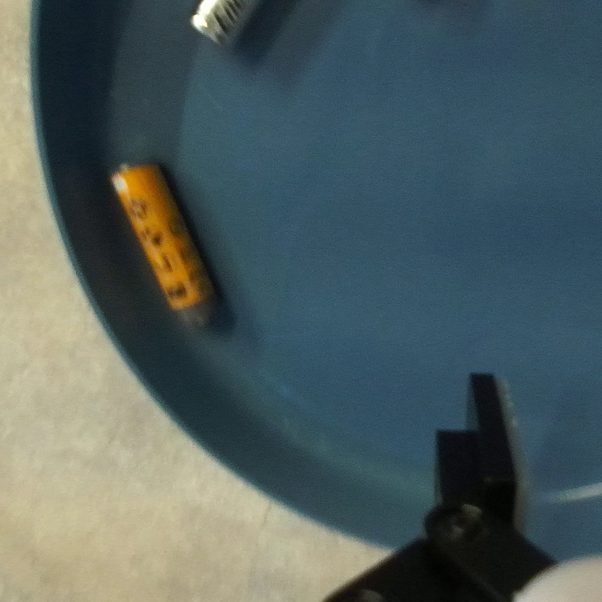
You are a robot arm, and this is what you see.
Not the length, the width: how wide is the orange battery? Answer: 14 millimeters
how long the orange battery is? Answer: 52 millimeters
What's the z-distance of the round blue tray from the camera? Answer: 213 millimeters
How far into the scene is the orange battery, counting from the camera? Answer: 208 millimeters
